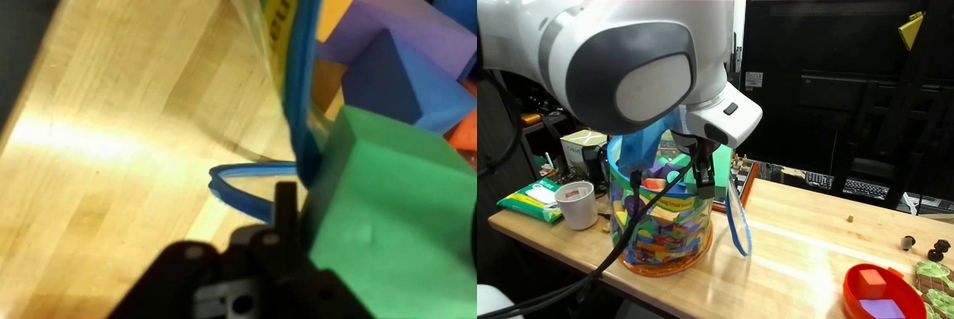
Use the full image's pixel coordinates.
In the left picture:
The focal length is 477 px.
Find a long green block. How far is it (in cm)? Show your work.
Position in the image: (396, 250)
Edge pixels: (310, 214), (471, 217)
Size in pixels = sqrt((471 - 310)^2 + (217 - 214)^2) = 161 px
Physical size ≈ 4.6 cm
Distance = focal length * physical size / size in pixels = 477 * 4.6 / 161 = 13.6 cm
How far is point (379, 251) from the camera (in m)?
0.135
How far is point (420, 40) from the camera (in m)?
0.261
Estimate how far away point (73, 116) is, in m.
0.365
